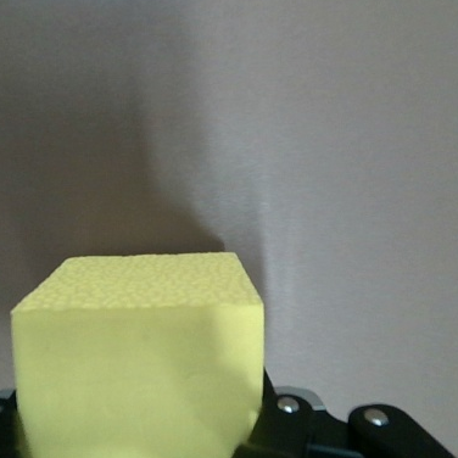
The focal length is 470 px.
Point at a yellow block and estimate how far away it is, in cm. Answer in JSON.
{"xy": [138, 350], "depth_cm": 10.7}
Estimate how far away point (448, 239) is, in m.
0.185
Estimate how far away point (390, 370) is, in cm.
18.6
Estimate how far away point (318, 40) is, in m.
0.175
